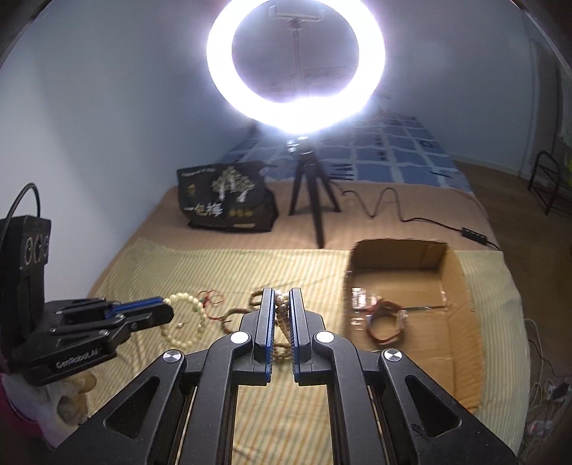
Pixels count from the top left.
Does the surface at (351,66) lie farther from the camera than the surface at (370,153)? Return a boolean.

False

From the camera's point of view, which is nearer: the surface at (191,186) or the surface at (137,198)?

surface at (191,186)

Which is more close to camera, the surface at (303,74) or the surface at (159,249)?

surface at (303,74)

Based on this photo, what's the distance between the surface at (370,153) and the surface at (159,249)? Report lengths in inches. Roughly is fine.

30

